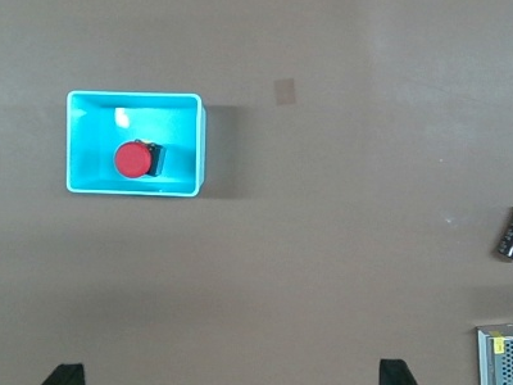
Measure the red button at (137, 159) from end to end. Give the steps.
Real size ≈ 3.9 cm
Edge pixels: (114, 159), (151, 159)
Size in the image = 151 - 114 = 37 px
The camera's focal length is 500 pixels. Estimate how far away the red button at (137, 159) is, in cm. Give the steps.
Distance from the camera = focal length × real size / size in the image = 500 × 3.9 / 37 = 52.7 cm
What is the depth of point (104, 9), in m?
0.59
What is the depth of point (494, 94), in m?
0.57
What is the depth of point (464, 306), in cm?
59.0
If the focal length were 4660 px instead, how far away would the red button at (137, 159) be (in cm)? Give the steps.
Distance from the camera = focal length × real size / size in the image = 4660 × 3.9 / 37 = 491.2 cm
